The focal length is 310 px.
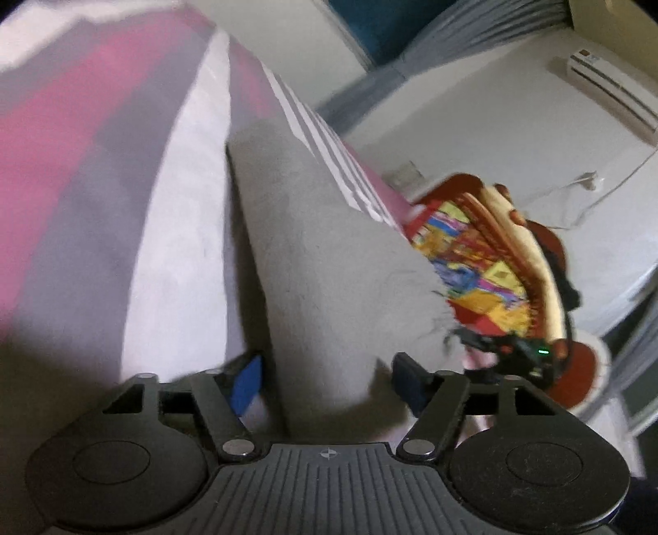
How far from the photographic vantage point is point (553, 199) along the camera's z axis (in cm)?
124.3

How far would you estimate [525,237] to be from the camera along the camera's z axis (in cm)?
80.8

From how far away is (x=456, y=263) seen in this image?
2.881 feet

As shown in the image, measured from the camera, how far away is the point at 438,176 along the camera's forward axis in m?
1.728

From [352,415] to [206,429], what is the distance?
0.071m

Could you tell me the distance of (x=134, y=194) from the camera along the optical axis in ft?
0.367

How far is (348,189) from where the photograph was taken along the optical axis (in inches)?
21.79

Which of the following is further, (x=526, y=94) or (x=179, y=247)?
(x=526, y=94)

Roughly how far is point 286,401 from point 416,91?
234.4cm

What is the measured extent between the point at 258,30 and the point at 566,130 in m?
1.879

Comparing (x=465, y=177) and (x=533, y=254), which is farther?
(x=465, y=177)

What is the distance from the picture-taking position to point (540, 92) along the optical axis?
1390 mm

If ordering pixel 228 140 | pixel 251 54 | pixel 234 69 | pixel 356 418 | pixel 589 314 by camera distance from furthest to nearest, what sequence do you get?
pixel 589 314
pixel 251 54
pixel 234 69
pixel 228 140
pixel 356 418

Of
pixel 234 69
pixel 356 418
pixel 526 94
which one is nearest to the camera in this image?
pixel 356 418

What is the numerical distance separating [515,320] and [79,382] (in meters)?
0.912

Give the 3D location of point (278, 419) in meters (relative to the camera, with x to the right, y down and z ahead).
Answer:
(-0.022, 0.060, 0.125)

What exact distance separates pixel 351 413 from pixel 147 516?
0.097 m

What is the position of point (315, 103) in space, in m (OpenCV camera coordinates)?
(-0.090, -1.184, 1.770)

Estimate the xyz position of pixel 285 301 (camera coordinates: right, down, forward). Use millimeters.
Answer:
(-19, 8, 135)

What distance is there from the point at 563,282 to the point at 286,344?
1017mm

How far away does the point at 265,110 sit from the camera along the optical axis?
39.8 centimetres

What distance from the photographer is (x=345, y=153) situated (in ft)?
3.058

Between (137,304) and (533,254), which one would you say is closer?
(137,304)
